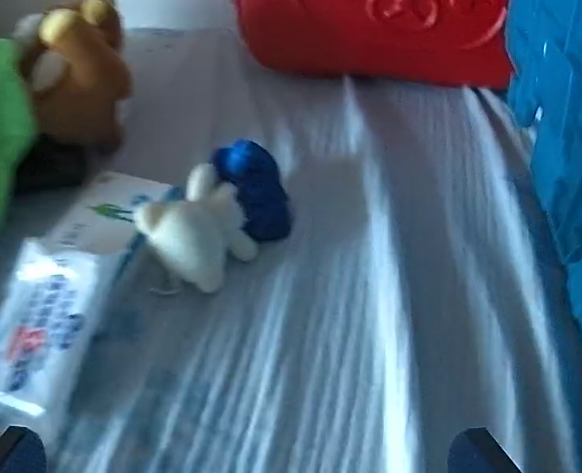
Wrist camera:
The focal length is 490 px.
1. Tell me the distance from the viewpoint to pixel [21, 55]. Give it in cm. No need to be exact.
33 centimeters
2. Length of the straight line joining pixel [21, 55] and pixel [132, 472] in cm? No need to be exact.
32 centimeters
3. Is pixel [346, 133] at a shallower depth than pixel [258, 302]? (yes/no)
no
